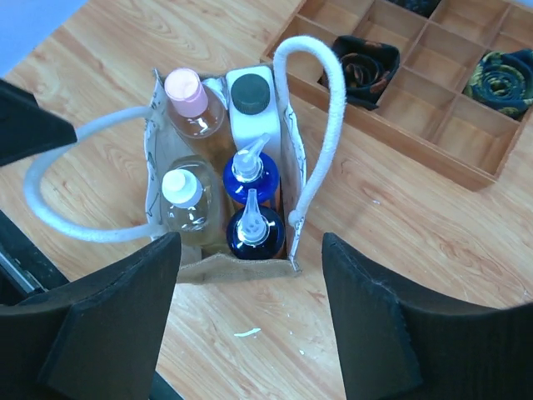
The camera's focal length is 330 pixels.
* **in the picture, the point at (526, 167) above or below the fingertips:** above
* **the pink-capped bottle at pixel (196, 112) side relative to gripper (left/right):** left
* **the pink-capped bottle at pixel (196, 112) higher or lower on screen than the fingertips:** higher
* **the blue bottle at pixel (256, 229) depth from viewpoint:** 0.26 m
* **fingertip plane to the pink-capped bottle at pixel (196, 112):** 0.16 m
